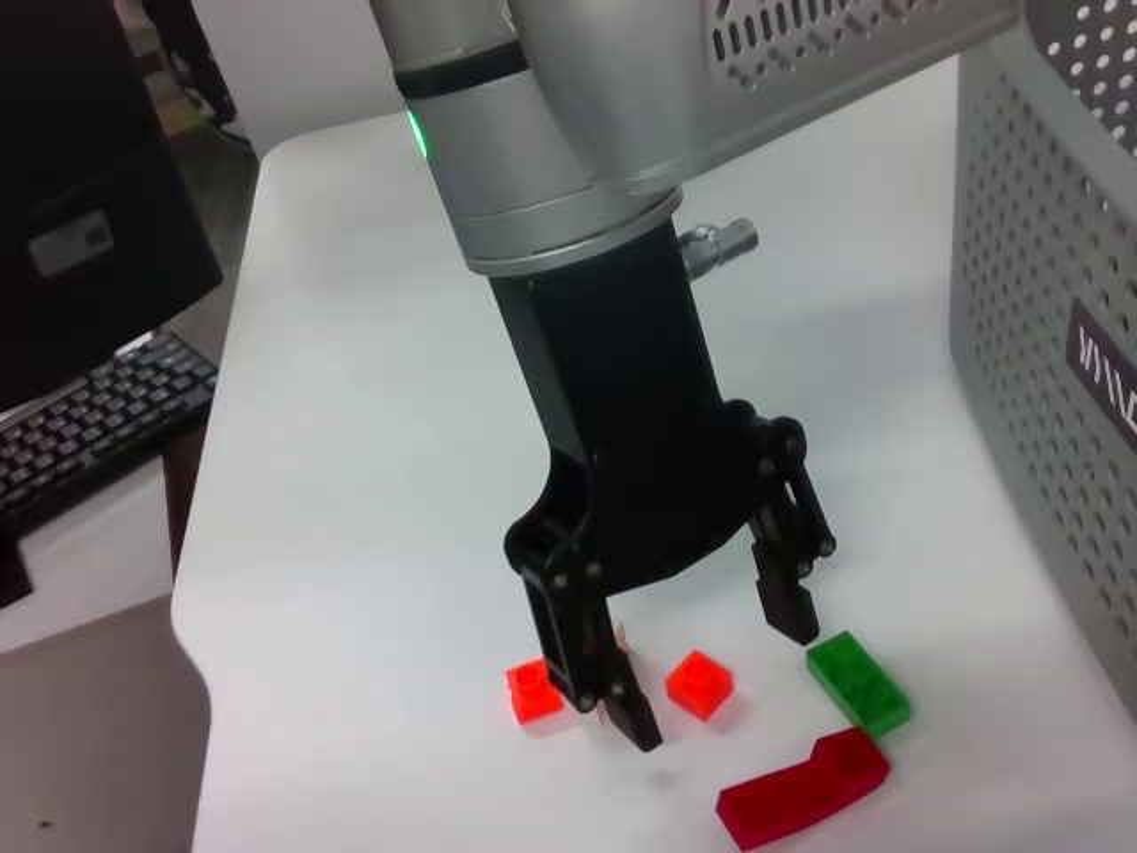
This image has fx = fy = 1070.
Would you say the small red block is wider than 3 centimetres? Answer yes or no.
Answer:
No.
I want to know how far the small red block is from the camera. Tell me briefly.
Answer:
About 34.0 centimetres.
